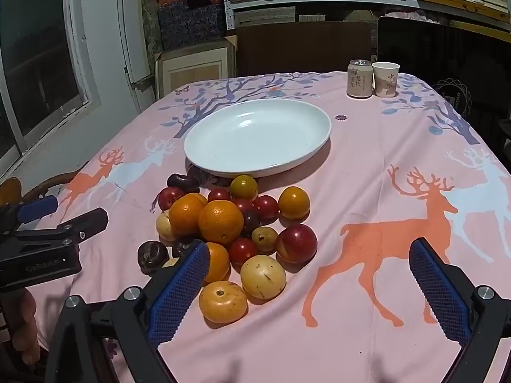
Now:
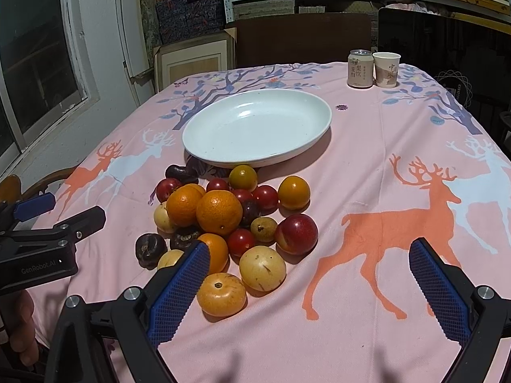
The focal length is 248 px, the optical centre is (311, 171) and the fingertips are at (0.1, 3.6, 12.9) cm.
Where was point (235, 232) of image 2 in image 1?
[236, 241]
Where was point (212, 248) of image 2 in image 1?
[213, 256]
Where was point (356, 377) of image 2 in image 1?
out of view
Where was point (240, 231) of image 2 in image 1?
[241, 240]
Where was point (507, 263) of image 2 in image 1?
[504, 271]
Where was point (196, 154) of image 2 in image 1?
[197, 163]
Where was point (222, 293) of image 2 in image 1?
[224, 301]
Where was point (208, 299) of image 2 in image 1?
[210, 306]
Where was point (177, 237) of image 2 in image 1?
[179, 245]
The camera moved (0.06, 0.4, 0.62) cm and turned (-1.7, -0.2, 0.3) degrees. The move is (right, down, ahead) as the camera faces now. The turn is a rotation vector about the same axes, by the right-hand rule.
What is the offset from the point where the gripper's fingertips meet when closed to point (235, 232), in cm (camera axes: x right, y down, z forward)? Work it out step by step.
Match in image 1: (236, 241)
Lens distortion: small
Without the rotation = (236, 241) rotated by (1.7, 0.2, -0.3) degrees = (238, 233)
Shift in x = 238 - 235 = 3 px, too small to triangulate
Estimated depth ≈ 23.2 cm
Right of the camera ≈ -7.5 cm
Down from the camera ≈ 6.0 cm
From the fingertips = (right, down, depth) - fingertips = (-7.5, 6.0, 23.2) - (0.1, 3.6, 12.9) = (-7.6, 2.4, 10.3) cm
Between the fingers? no
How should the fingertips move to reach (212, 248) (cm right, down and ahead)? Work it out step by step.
Match in image 1: (213, 256)
Lens distortion: too large to triangulate
Estimated depth ≈ 21.0 cm
Right of the camera ≈ -9.2 cm
Down from the camera ≈ 7.2 cm
From the fingertips = (right, down, depth) - fingertips = (-9.2, 7.2, 21.0) - (0.1, 3.6, 12.9) = (-9.3, 3.6, 8.1) cm
Between the fingers? no
